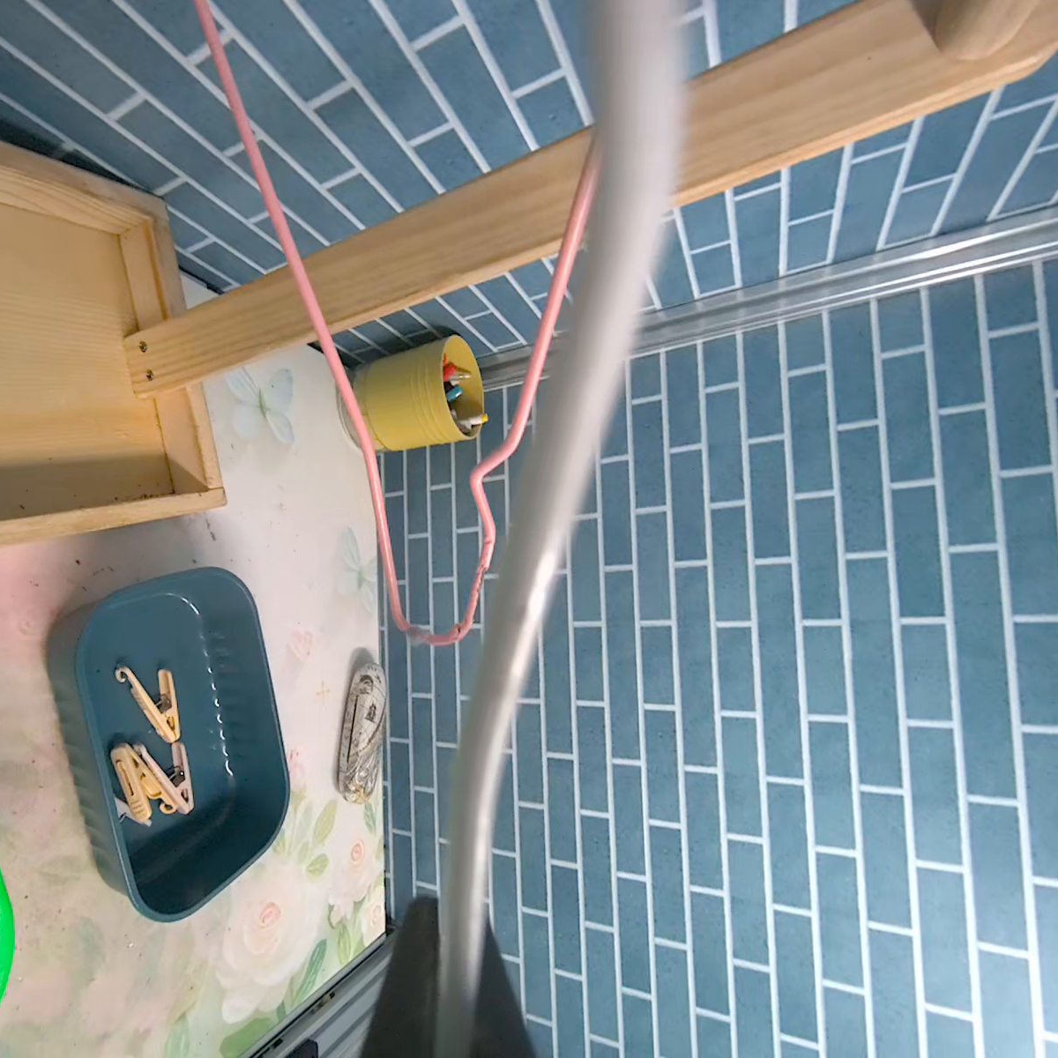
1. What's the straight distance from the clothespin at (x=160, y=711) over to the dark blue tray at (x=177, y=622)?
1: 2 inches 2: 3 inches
2: 3 inches
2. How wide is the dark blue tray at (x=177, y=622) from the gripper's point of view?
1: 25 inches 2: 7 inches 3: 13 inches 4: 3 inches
2: 7 inches
